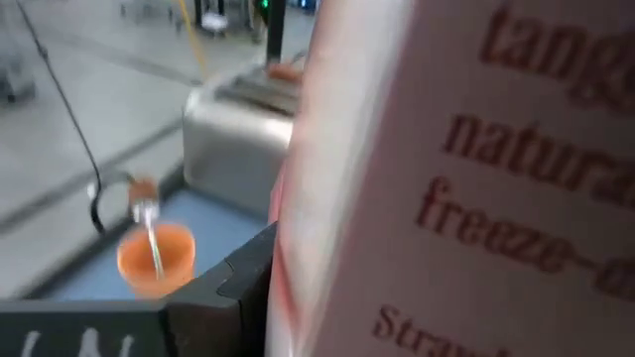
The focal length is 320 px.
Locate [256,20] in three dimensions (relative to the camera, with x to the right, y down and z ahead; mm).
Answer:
(-794, -2012, 3986)

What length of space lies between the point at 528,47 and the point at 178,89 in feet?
9.962

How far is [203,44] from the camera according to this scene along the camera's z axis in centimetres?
366.3

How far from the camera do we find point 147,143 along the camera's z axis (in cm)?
204.9

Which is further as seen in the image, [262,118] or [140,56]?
[140,56]

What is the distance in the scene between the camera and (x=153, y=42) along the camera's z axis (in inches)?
135.40

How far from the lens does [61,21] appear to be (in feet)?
11.064

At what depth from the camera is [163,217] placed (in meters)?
0.531

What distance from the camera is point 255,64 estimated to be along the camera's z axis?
60.3 centimetres

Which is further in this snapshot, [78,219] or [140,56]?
[140,56]

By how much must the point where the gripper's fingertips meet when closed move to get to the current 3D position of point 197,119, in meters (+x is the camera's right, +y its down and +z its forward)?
(-0.195, -0.113, 0.375)

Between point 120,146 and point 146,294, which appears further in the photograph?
point 120,146

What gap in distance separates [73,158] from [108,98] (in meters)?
0.772

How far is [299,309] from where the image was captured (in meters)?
0.056

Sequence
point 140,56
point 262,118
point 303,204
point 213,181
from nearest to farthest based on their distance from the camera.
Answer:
point 303,204 → point 262,118 → point 213,181 → point 140,56

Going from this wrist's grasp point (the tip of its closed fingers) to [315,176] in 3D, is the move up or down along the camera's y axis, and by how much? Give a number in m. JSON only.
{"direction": "up", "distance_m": 0.020}

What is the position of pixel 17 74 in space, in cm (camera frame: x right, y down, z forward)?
(-221.0, -78.1, 232.7)

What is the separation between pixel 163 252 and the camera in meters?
0.393

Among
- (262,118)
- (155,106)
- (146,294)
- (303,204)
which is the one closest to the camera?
(303,204)

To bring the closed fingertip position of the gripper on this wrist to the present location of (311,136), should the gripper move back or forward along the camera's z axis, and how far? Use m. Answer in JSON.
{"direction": "back", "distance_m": 0.046}

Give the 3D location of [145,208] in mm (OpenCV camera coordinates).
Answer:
(-199, 31, 363)

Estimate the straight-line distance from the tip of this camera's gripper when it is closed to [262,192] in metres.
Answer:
0.421

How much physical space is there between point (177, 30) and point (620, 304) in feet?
15.070

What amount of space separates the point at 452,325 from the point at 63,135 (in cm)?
248.8

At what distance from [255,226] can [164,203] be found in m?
0.163

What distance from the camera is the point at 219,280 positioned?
0.214 ft

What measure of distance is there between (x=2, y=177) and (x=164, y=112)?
1.023 meters
